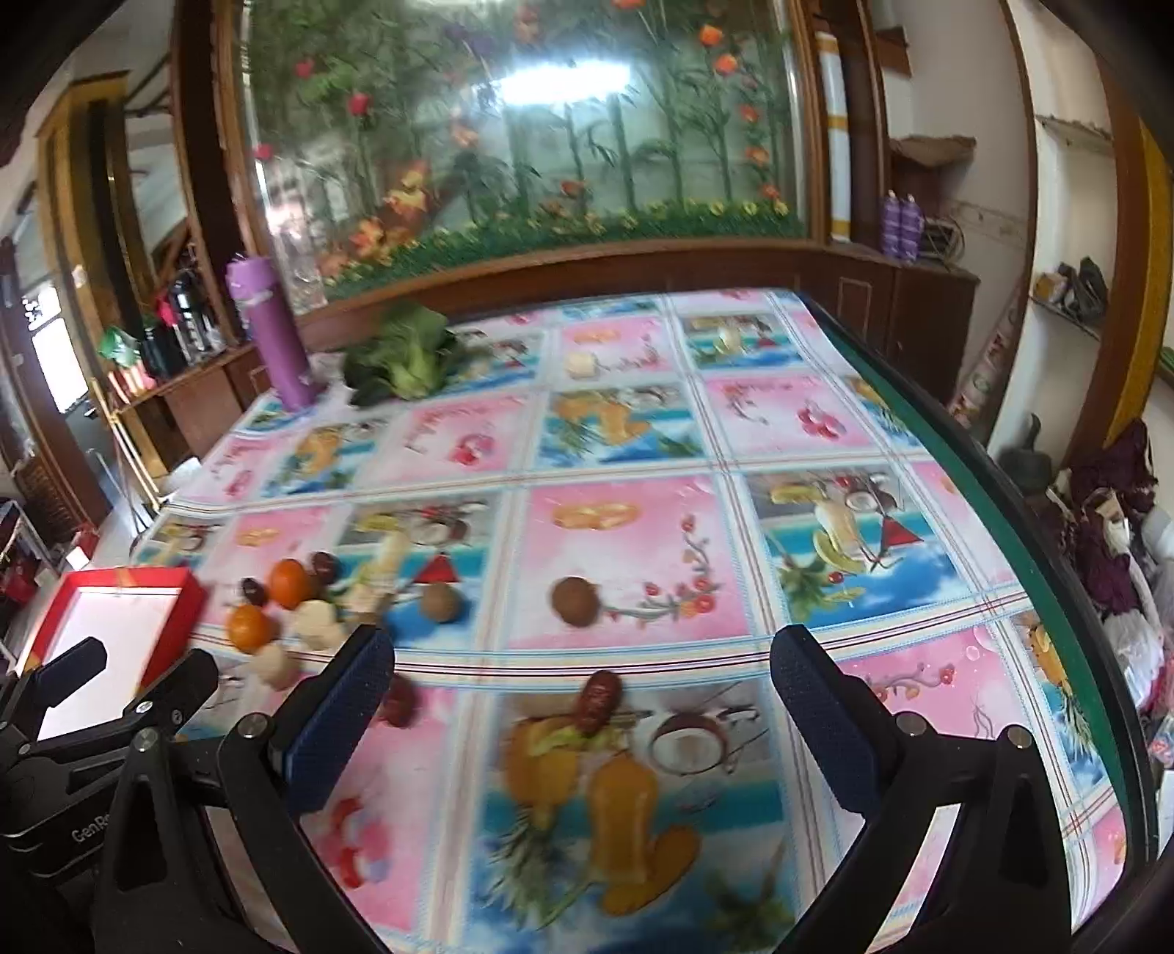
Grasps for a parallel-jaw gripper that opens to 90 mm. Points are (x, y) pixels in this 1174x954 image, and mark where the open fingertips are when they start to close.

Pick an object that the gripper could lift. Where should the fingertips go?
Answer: [[409, 629], [475, 591]]

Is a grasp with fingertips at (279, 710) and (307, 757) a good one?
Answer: No

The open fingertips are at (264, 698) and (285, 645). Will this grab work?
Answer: Yes

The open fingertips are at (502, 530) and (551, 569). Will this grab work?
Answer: No

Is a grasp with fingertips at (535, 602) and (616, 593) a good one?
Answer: Yes

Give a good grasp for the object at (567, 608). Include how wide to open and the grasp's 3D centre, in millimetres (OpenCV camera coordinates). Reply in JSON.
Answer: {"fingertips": [[534, 618], [617, 599]], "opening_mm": 43, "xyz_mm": [-3, 58, 226]}

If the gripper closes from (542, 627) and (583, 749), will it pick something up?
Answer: No

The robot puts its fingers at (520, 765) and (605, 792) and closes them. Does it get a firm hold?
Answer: No

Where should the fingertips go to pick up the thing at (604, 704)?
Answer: [[559, 694], [641, 718]]

